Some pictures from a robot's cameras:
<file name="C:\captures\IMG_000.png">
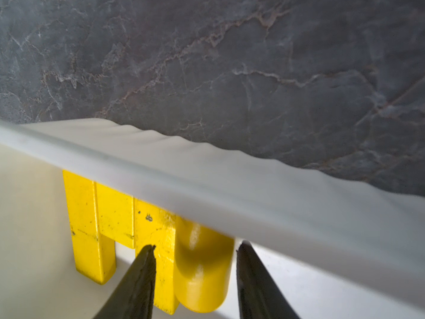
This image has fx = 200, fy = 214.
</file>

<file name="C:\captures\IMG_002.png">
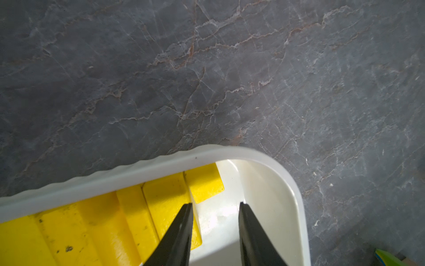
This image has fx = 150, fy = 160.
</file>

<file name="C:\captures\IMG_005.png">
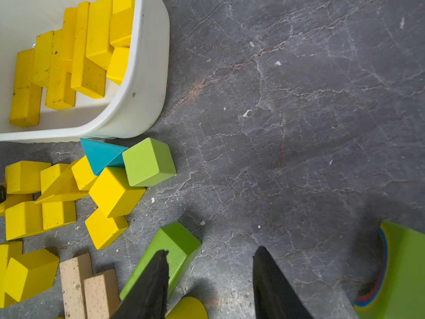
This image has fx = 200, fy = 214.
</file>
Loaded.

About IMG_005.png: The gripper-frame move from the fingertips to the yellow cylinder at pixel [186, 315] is 0.6 inches left, 3.0 inches down and 0.7 inches forward.
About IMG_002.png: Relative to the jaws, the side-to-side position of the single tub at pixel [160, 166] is 1.0 inches left.
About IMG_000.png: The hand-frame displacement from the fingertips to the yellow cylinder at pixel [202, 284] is 0.1 inches right, 0.1 inches down and 0.4 inches back.
